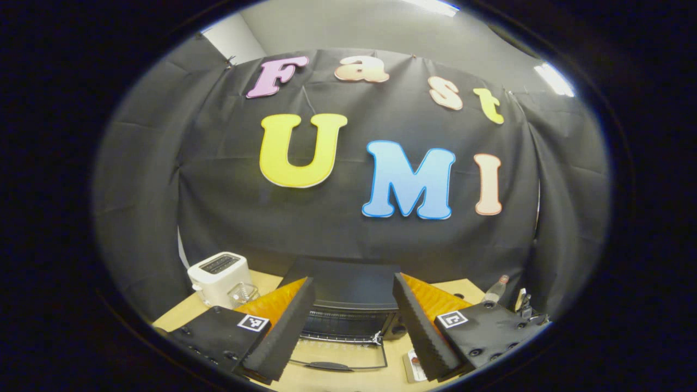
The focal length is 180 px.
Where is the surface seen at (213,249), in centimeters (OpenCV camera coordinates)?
(-68.9, 28.5, 65.1)

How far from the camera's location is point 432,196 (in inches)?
24.05

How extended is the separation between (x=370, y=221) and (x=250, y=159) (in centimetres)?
55.0

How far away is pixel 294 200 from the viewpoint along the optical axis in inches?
24.41

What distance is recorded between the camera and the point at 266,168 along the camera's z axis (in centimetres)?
60.8

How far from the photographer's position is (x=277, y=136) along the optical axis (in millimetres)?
595

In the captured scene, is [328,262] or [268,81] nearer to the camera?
[328,262]

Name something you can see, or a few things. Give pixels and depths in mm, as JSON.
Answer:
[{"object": "oven", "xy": [348, 305], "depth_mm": 305}]

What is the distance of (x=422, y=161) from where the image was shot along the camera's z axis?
60.7cm

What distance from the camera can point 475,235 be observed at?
0.607 m

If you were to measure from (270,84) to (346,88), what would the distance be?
383mm

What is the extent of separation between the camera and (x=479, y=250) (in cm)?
61.4

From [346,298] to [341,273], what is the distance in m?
0.118

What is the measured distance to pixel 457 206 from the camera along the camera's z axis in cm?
60.6

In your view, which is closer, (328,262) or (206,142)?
(328,262)

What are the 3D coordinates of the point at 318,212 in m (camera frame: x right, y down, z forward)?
(-0.111, 0.051, 0.624)

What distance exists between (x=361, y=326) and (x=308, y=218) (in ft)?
1.513
